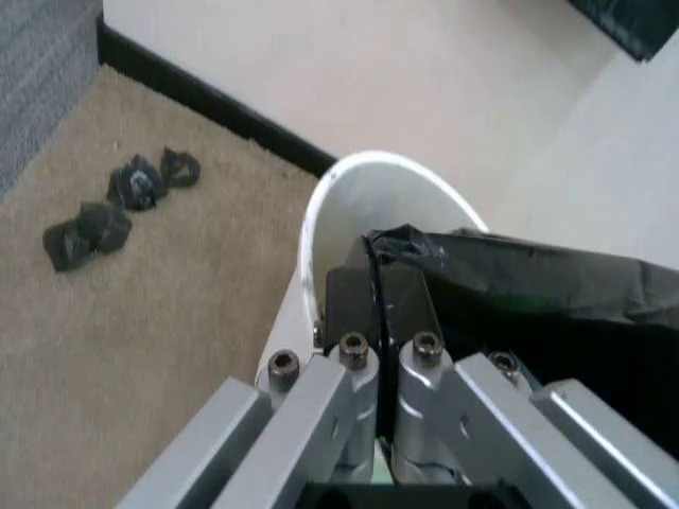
Ranking pixel (414,179) and pixel (400,89) by distance from the camera, which comes out farther? -> The more distant is pixel (400,89).
Figure out the depth difference between pixel (66,29) and the closer pixel (474,421) -> 504 mm.
Kindly provide the distance between pixel (400,89) and pixel (577,66). -> Close to 264 mm.
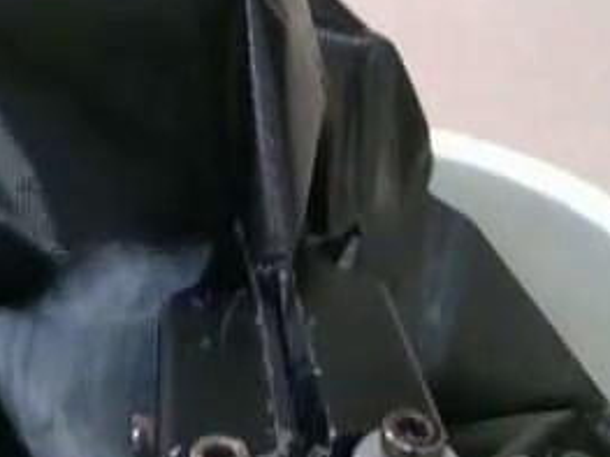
Ranking pixel (555,47) and the bag seen at (91,112) by distance from the camera, which comes out farther? -> The more distant is pixel (555,47).
Figure out the depth difference between pixel (467,12) and the closer pixel (379,117) -> 357 mm.
Kindly provide the distance between pixel (349,381) and the bag seen at (91,112). -> Close to 60 mm.
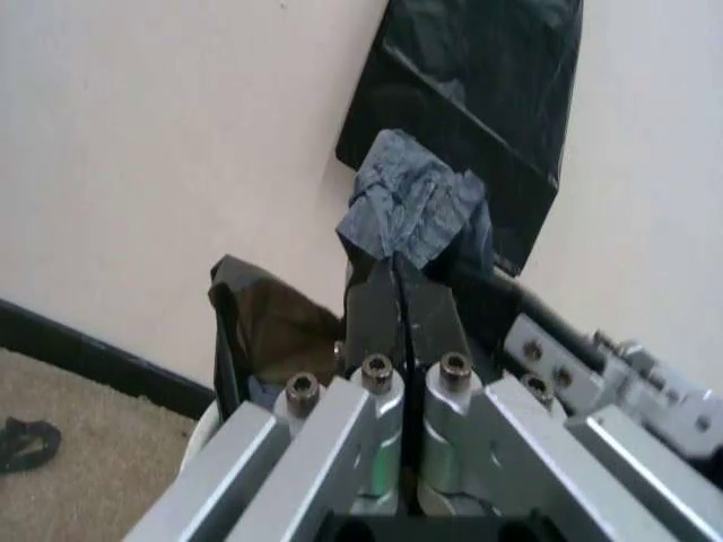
Ranking pixel (598,394) and pixel (582,114) by distance from the camera, which comes out farther? -> The more distant is pixel (582,114).
Figure out the depth difference between pixel (663,116) and the closer pixel (394,73) -> 110 mm.
Kindly provide the distance between pixel (582,114) and pixel (121,133). -> Close to 657 mm.
